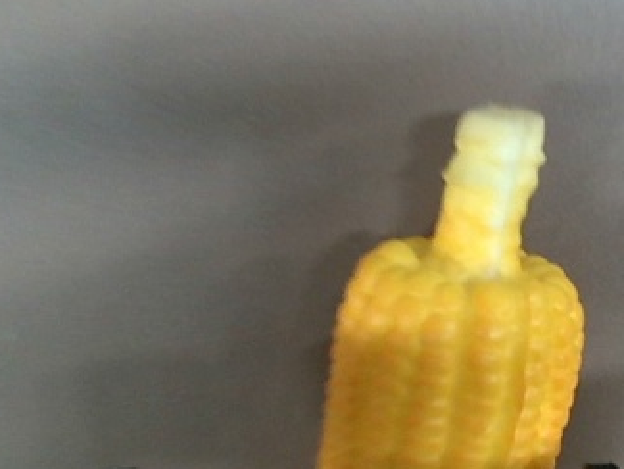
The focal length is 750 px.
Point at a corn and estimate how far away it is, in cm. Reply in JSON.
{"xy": [457, 341], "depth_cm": 13.1}
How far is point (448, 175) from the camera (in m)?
0.14
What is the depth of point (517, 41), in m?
0.16
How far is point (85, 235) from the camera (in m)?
0.17
